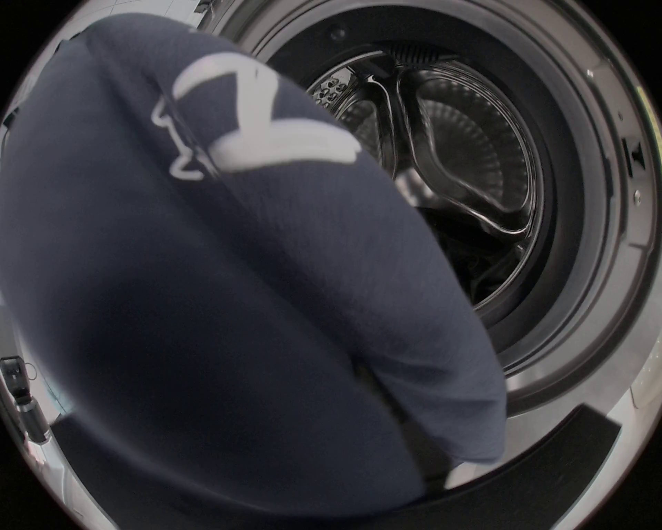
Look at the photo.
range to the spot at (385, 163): 316 mm.
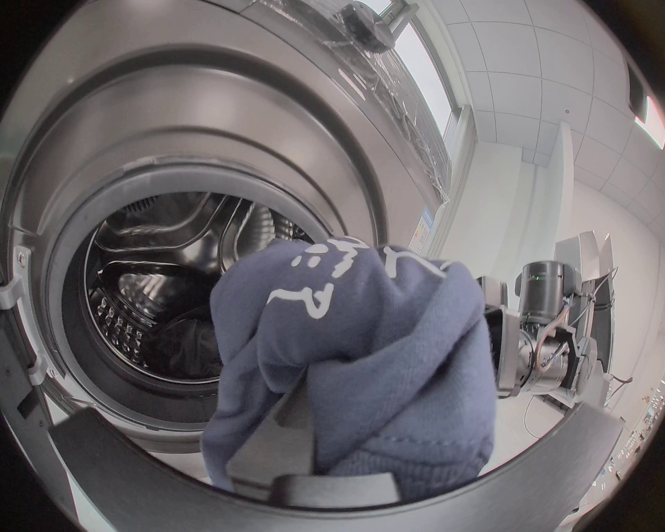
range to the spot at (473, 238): 1874 mm.
